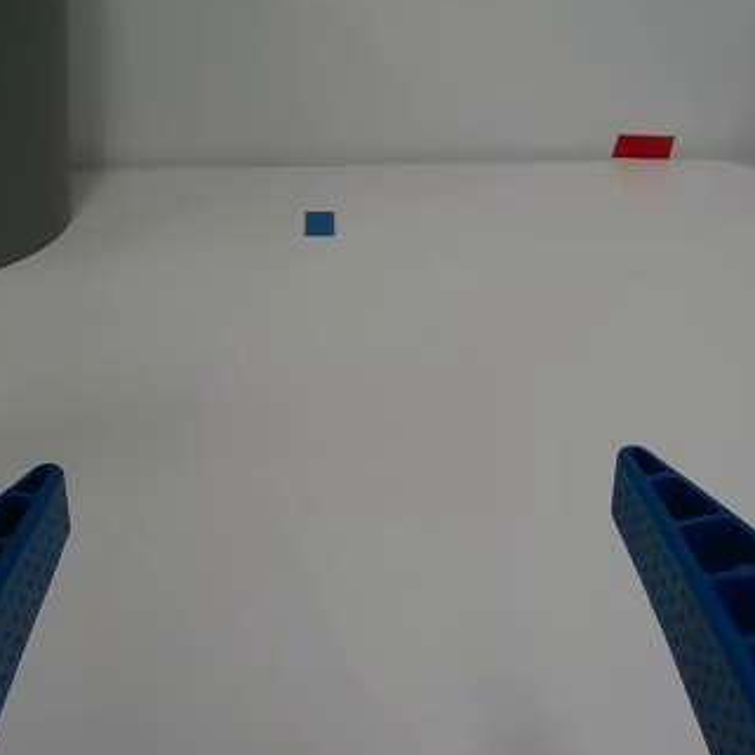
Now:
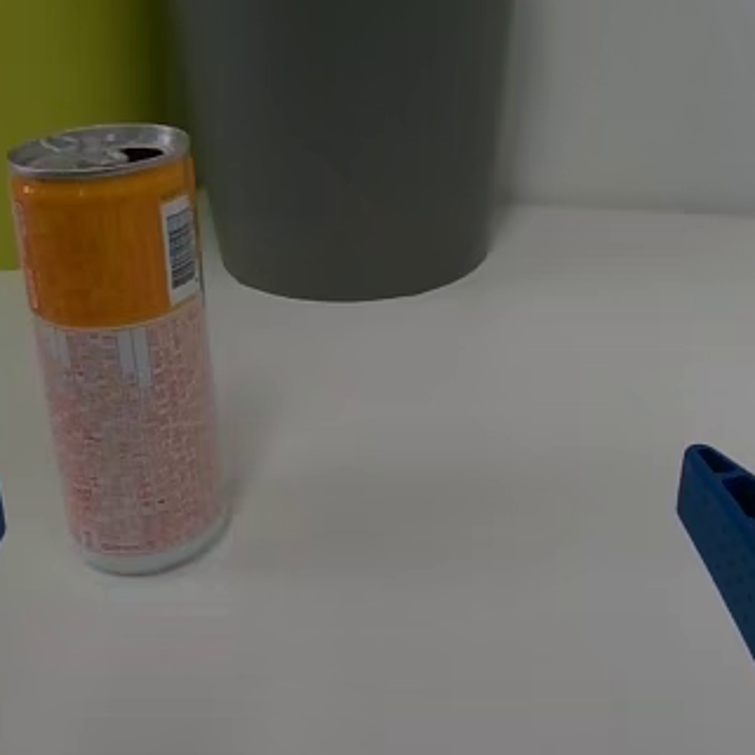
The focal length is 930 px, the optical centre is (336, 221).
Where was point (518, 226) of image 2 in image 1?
[98, 192]
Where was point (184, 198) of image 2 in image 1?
out of view
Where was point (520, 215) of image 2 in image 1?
[102, 180]
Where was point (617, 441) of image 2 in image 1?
[156, 378]
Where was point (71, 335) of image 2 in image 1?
out of view
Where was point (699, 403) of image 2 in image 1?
[227, 337]
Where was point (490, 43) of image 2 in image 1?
[37, 37]
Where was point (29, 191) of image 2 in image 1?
out of view
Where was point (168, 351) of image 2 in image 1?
out of view
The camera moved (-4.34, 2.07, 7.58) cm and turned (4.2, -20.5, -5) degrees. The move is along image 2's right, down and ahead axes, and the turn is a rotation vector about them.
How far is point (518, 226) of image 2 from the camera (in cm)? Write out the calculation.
Same point in image 1: (98, 192)
Lens distortion: small
With the camera's turn undone = (98, 192) rotated by (-4.2, 20.5, 5) degrees = (436, 255)
Shift in x = 436 - 518 = -82 px
Pixels from centre = 436 - 336 = 100 px
Depth = (focal length * move right - pixels from centre * move ahead) / shift = (930 * (-4.34) - 100 * 7.58) / (-82) = (-4036.2 - 758) / (-82) = -4794.2 / (-82) = 58.5 cm
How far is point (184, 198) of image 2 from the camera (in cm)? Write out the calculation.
Same point in image 1: out of view, so can't triangulate
Depth ≈ 26.1 cm
